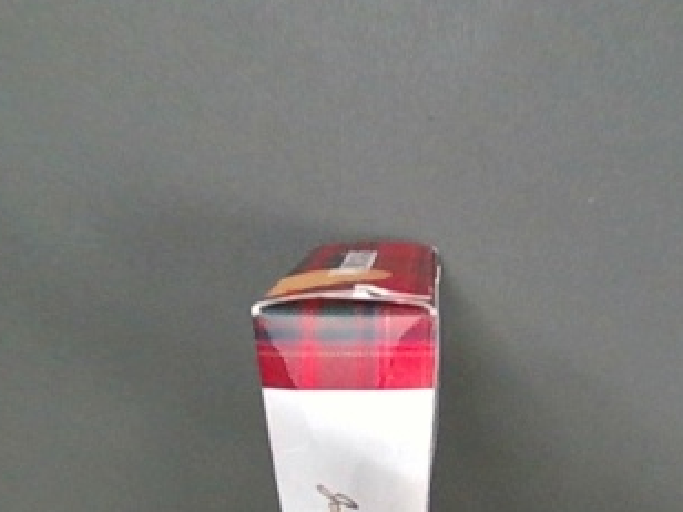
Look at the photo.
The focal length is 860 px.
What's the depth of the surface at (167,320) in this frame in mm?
300 millimetres
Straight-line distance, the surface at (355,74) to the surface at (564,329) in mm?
106 millimetres
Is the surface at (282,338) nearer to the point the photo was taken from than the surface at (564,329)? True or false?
true
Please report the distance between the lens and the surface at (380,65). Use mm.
280 millimetres
